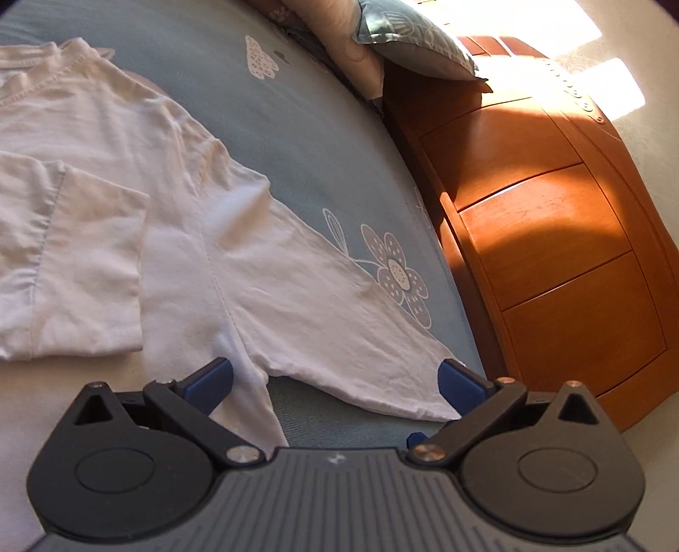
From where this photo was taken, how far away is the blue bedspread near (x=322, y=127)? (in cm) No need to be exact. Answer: ~42 cm.
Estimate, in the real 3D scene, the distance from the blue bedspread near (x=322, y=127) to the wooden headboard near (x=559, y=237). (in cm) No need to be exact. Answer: ~55 cm.
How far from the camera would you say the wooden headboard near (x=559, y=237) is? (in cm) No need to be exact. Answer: ~57 cm.
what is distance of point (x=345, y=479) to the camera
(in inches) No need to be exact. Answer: ~2 in.
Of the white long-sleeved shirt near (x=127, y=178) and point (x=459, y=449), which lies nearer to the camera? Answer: Point (x=459, y=449).
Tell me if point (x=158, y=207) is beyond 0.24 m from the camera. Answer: No.
